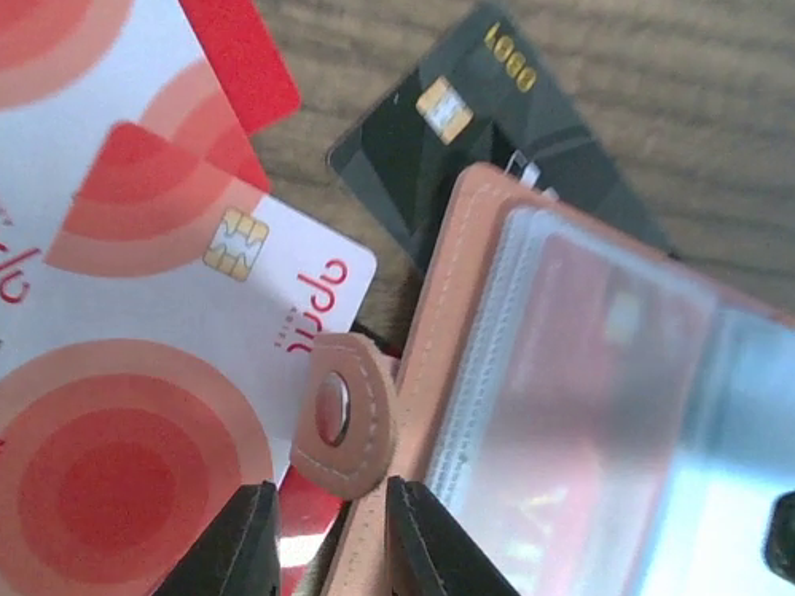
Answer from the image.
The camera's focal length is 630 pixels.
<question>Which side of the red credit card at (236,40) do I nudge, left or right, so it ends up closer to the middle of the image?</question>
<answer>left</answer>
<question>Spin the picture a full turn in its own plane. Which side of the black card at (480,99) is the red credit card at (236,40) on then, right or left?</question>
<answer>left</answer>
